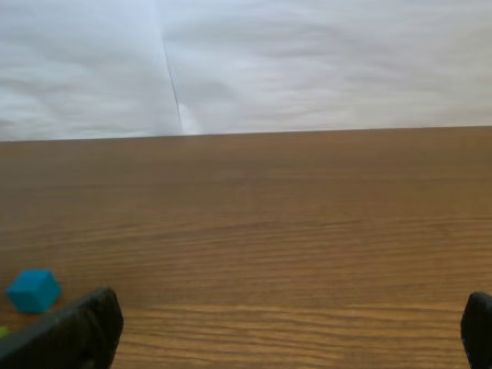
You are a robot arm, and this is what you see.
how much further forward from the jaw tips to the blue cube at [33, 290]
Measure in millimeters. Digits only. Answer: 158
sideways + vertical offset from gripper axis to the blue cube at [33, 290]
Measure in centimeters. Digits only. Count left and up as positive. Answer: [22.6, -14.1]
